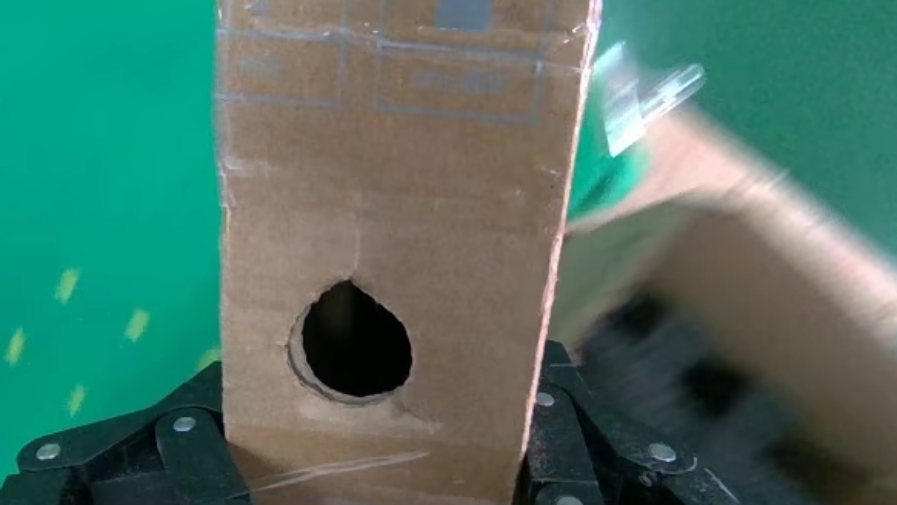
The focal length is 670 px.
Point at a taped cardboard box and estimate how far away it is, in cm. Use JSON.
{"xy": [405, 37], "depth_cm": 8.6}
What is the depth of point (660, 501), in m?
0.10
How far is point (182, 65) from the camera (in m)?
0.48
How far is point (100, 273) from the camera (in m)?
0.50
